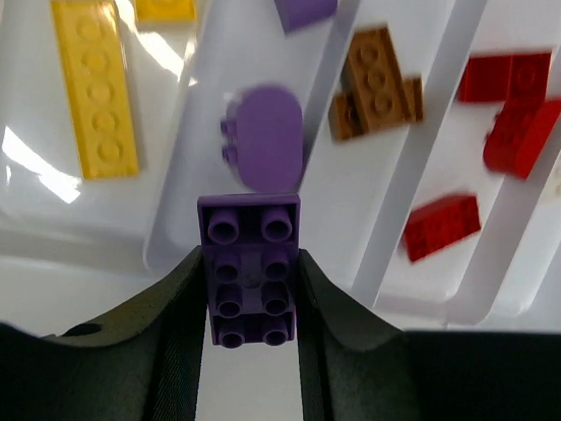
Which has the lower depth value, pixel (554, 178) or pixel (33, 10)? Answer: The closer one is pixel (33, 10).
Compute the depth of pixel (409, 66) in camera coordinates. Answer: Roughly 26.9 centimeters.
Please report the distance between the lens and pixel (339, 267). Answer: Somewhere near 29.9 centimeters.
camera to pixel (510, 120) distance pls Answer: Depth: 28.8 centimeters.
Would you say pixel (388, 298) lies more than 20 centimeters from where the camera is? Answer: yes
Looking at this photo, what's the depth of pixel (126, 79)? Answer: That's 21.6 centimeters.
